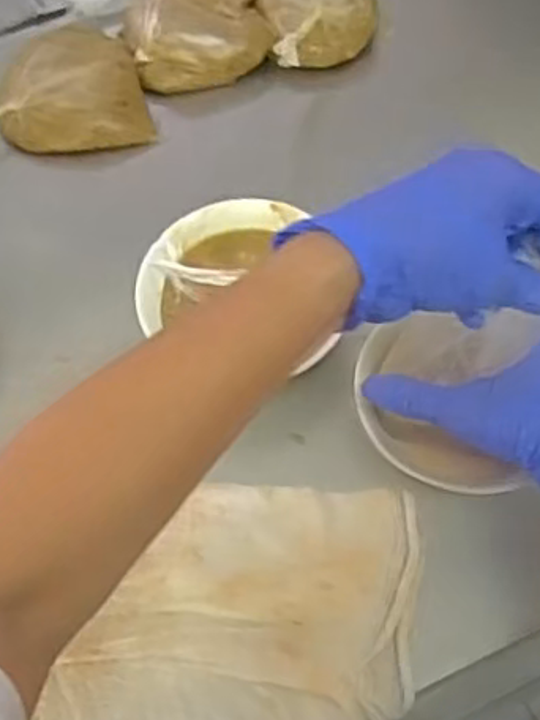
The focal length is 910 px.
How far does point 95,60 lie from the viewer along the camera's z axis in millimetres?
751

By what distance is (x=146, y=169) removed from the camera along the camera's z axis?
72.7cm

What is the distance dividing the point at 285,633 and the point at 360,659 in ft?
0.160

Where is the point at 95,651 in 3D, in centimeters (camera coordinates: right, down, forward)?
(-10.4, 17.5, 52.1)

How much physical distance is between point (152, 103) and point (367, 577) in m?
0.421

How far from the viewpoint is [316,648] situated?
53.3cm

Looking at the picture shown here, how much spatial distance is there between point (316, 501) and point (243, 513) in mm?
48

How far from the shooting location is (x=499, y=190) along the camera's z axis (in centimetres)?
41.3

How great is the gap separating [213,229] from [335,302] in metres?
0.285

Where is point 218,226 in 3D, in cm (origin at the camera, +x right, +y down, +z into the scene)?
(-3.6, -8.8, 64.6)

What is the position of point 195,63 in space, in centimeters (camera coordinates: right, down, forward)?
(-5.9, -22.9, 75.8)

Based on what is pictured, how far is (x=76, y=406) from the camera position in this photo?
334mm

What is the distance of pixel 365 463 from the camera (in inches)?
24.03

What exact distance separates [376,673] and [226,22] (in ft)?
1.686

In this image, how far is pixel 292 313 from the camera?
366mm

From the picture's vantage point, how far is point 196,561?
21.60 inches

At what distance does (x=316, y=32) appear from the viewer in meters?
0.744
